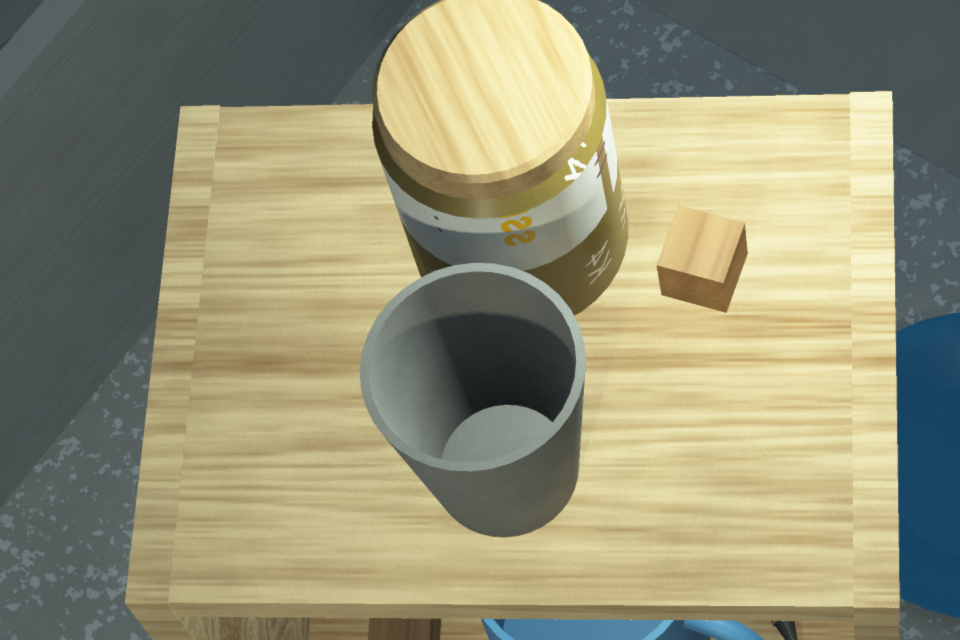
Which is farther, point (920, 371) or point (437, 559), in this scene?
point (920, 371)

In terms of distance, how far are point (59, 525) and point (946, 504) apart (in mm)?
548

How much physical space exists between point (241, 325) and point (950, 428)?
30.75 inches

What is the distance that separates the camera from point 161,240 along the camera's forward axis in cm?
169.7

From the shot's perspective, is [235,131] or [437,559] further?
[235,131]

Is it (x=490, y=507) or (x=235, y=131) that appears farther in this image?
(x=235, y=131)

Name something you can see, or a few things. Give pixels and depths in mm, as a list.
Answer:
- jar (501,145): 838 mm
- cup (481,393): 910 mm

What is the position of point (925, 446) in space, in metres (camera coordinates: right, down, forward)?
(0.270, 0.077, 1.632)

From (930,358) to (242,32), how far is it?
0.465m

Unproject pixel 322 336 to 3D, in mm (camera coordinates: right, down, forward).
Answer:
(-55, 6, 943)

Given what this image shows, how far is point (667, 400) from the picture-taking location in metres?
0.916

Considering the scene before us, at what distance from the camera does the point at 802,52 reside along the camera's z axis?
2743mm

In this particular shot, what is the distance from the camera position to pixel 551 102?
0.842 meters

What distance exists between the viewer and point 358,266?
3.127ft

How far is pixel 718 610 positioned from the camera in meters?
0.887

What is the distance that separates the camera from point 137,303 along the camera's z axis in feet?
5.621

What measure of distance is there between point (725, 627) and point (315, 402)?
0.198 m

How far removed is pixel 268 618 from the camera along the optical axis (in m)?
1.061
